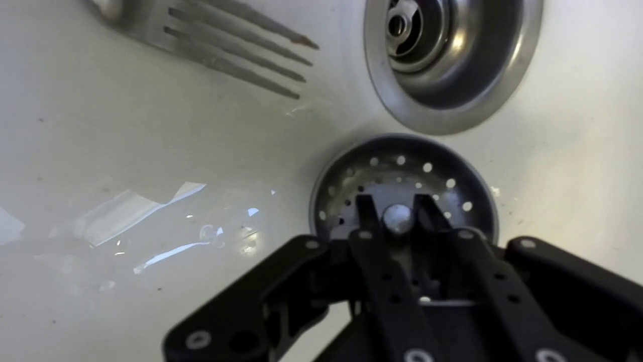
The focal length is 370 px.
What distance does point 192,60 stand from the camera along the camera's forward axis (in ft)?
0.455

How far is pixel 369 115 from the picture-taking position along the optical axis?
181mm

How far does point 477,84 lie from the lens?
208 mm

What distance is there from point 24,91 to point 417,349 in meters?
0.143

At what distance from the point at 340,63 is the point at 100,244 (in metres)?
0.127

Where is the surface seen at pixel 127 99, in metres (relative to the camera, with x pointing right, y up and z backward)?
(-0.073, 0.031, -0.136)

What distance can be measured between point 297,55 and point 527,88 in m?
0.144

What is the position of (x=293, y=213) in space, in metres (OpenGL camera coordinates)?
(-0.015, -0.016, -0.183)

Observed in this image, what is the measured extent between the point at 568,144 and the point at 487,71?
0.091 m

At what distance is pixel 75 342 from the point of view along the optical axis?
162mm

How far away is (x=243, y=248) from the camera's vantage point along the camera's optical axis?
0.179 m

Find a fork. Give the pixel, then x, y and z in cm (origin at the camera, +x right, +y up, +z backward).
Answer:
[236,50], at (-3.4, 5.2, -14.4)

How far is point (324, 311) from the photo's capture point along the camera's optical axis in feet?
0.407

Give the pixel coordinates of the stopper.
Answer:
[398, 217]

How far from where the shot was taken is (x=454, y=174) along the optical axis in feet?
0.593

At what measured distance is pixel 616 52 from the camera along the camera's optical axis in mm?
232

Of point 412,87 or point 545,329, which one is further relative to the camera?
point 412,87

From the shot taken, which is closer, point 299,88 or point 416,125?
point 299,88

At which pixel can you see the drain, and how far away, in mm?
(442, 121), 202 mm

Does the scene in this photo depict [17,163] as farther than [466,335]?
Yes
